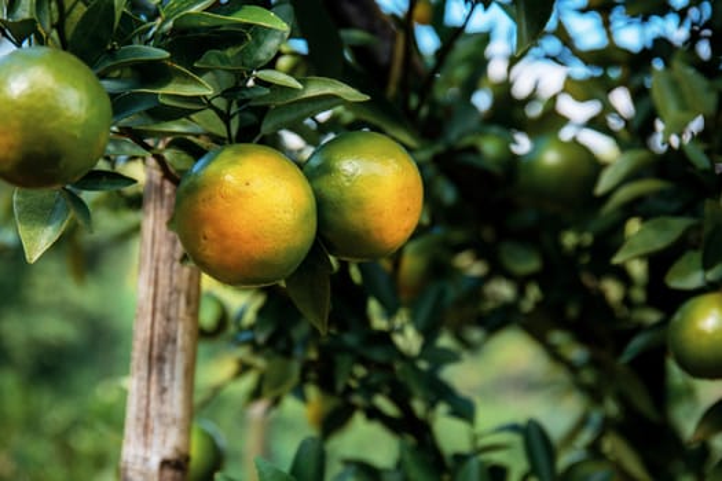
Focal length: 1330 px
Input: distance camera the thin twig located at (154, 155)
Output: 65.0 cm.
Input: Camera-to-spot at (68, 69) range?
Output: 53.0 cm.
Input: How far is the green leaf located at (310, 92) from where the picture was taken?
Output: 60.0 cm.
